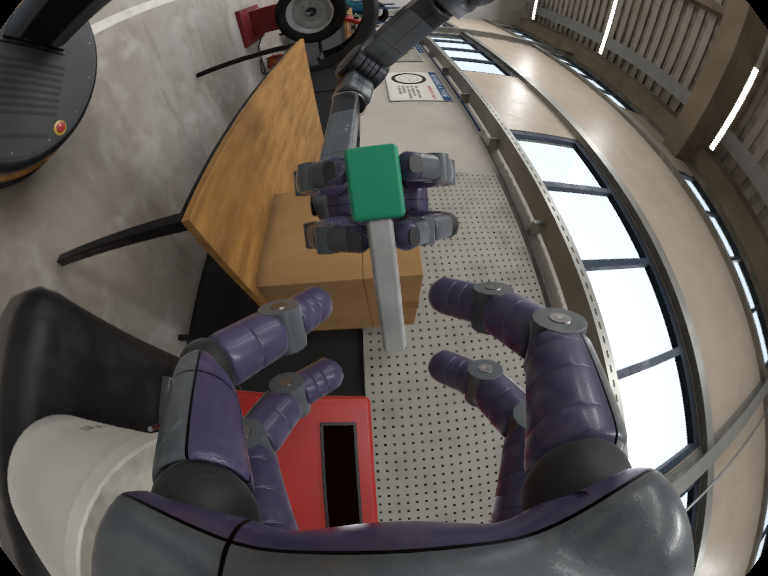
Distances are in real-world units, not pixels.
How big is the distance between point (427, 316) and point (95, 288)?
1.45 m

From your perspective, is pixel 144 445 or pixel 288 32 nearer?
pixel 144 445

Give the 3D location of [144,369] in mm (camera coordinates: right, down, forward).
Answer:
(-325, 111, 269)

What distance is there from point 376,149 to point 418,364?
1114mm

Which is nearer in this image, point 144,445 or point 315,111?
point 144,445

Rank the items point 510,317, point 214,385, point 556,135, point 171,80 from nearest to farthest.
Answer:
point 214,385 → point 510,317 → point 171,80 → point 556,135

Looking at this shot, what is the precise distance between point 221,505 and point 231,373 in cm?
5.8

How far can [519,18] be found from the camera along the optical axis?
530.1 cm

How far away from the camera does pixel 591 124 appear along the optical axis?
2.26 meters

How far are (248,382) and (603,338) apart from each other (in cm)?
167.4

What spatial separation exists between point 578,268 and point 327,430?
1345 mm

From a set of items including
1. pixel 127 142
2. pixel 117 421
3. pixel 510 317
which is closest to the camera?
pixel 510 317

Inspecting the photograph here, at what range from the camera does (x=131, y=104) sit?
704 mm

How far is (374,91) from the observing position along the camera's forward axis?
2420mm

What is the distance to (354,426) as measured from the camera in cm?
41.1

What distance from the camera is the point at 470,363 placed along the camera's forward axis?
140 millimetres

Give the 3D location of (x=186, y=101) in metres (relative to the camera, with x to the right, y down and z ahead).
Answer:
(-1.191, -1.125, 1.114)

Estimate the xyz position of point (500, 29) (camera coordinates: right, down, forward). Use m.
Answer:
(3.272, -7.260, 4.933)

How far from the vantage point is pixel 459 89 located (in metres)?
2.44

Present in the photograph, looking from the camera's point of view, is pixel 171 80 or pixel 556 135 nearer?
pixel 171 80

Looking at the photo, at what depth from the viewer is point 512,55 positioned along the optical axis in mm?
3411

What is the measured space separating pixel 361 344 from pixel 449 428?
53.9cm

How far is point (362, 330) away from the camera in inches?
50.18
